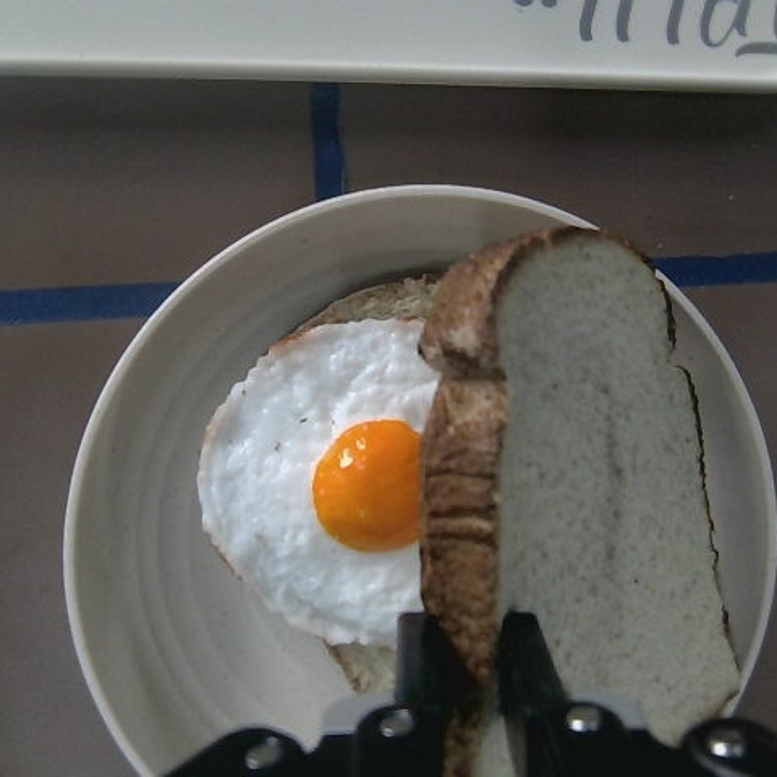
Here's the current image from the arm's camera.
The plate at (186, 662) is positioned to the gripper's left.
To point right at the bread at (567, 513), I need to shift 19 mm right and 35 mm up.
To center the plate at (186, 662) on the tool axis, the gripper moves 75 mm left and 23 mm down.
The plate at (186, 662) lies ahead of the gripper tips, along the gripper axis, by 49 mm.
